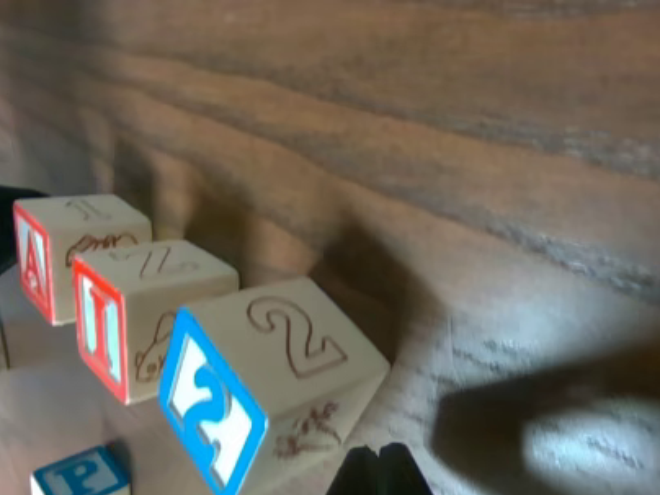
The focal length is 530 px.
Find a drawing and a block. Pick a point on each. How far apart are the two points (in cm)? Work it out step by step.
Drawing: pixel (144, 353), depth ≈ 12.1 cm
Block: pixel (144, 278), depth ≈ 12.1 cm
Difference across the image ≈ 1.7 cm
Depth difference = 12.1 - 12.1 = 0.0 cm
Distance = √(difference across the image² + depth difference²) = √(1.7² + 0.0²) = 1.7 cm
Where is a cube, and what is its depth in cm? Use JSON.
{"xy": [79, 487], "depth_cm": 21.4}
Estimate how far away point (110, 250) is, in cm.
13.3
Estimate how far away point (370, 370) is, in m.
0.100
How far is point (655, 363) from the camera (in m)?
0.071
